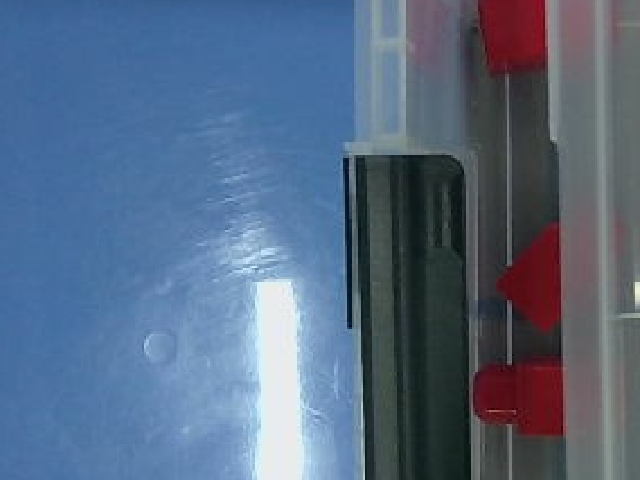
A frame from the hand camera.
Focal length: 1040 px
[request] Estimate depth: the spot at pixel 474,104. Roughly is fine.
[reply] That's 0.46m.
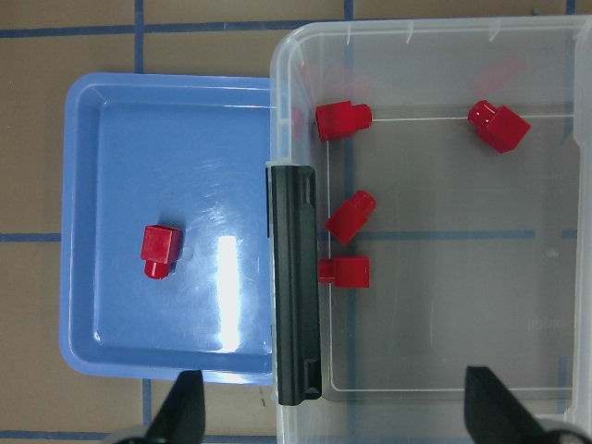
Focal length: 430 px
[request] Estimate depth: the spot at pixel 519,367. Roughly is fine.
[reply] That's 0.48m.
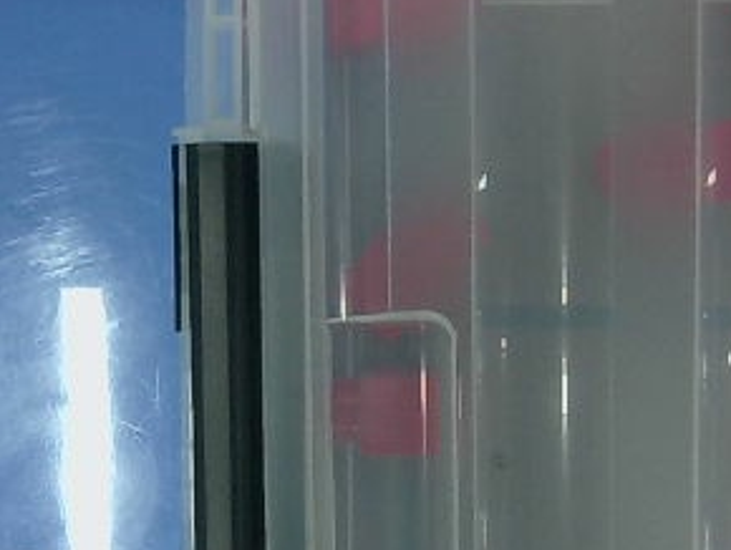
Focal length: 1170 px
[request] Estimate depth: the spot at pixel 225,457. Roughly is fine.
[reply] That's 0.31m.
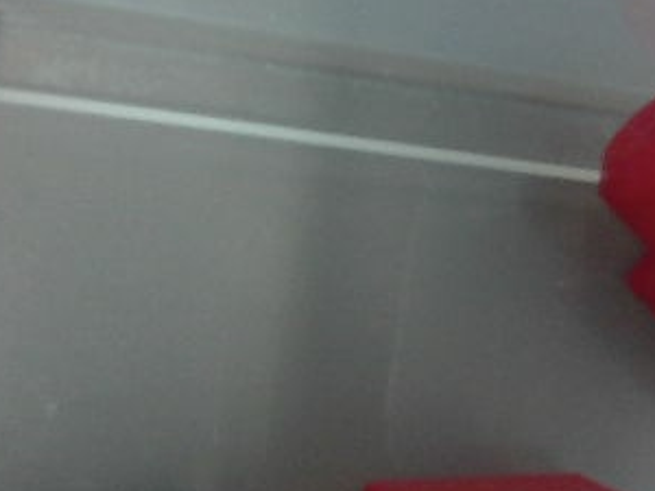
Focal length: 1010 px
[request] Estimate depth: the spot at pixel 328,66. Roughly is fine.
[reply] That's 0.17m.
